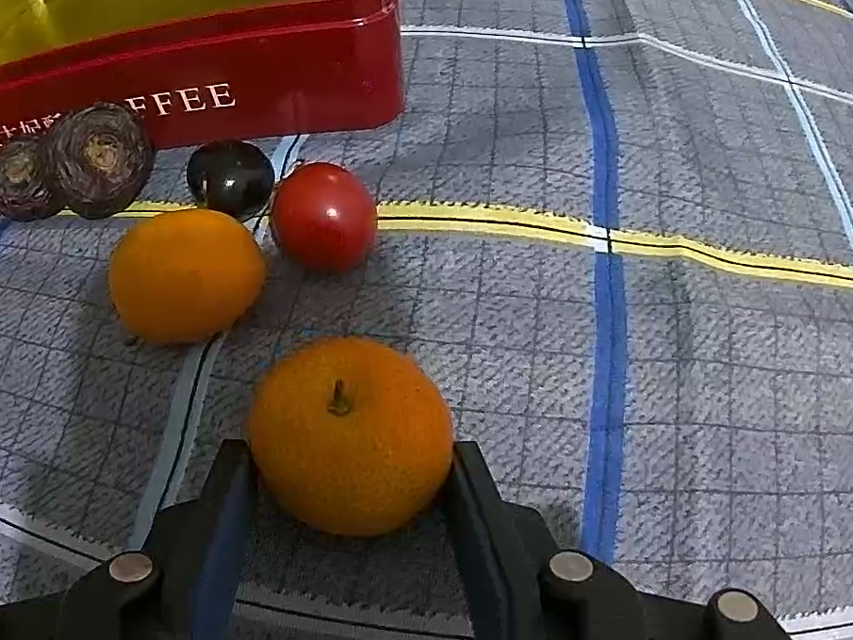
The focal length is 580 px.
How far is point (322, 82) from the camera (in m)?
0.176
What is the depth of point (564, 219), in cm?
16.1
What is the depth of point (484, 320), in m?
0.148
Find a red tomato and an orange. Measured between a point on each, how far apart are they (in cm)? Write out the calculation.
Red tomato: at (321, 206), depth ≈ 14.6 cm
Orange: at (348, 427), depth ≈ 10.3 cm
Offset in the image plane ≈ 4.8 cm
Depth offset = 14.6 - 10.3 = 4.3 cm
Straight-line distance = √(offset in the image plane² + depth offset²) = √(4.8² + 4.3²) = 6.4 cm
